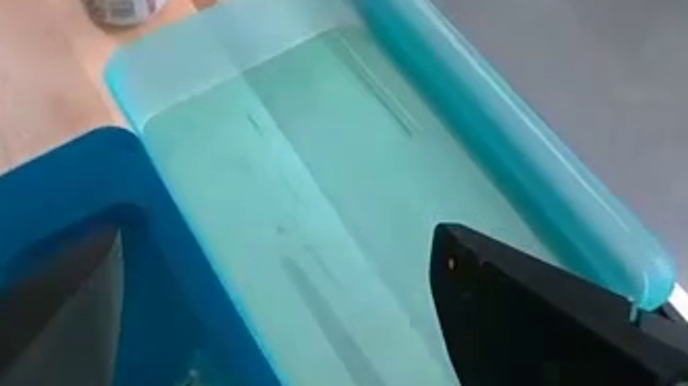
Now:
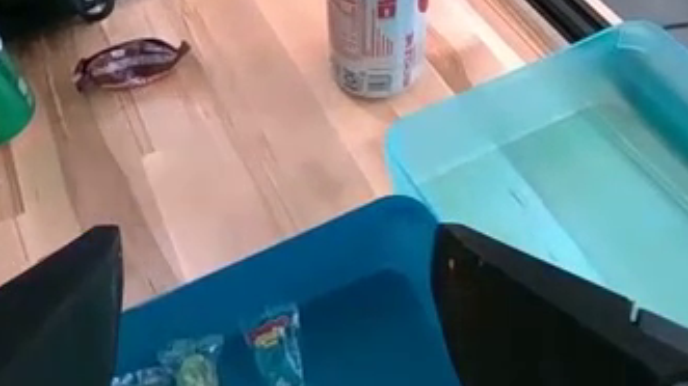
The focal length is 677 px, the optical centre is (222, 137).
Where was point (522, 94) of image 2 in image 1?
[259, 18]
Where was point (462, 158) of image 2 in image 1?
[204, 85]
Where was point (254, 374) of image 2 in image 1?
out of view
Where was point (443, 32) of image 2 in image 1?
out of view
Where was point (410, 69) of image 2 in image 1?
out of view
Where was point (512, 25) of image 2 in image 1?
out of view
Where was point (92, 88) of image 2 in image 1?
out of view
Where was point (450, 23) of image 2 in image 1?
out of view
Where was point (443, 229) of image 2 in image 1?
on the gripper
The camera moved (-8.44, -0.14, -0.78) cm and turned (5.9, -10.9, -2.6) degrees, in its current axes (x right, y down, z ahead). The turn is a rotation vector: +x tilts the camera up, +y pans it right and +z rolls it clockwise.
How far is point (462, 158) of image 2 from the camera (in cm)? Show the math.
In image 1: (204, 85)
Lens distortion: small
Corrected for the turn = (204, 85) rotated by (-5.9, 10.9, 2.6) degrees = (335, 157)
Disparity in x = 335 - 462 = -127 px
Pixels from centre = 335 - 222 = 113 px
Depth = (focal length × move right - pixels from centre × move ahead) / disparity = (677 × (-8.44) - 113 × (-0.78)) / (-127) = (-5713.88 - (-88.14)) / (-127) = -5625.74 / (-127) = 44.3 cm
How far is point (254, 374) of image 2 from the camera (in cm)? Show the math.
In image 1: out of view, so can't triangulate
Depth by eye ≈ 37.9 cm
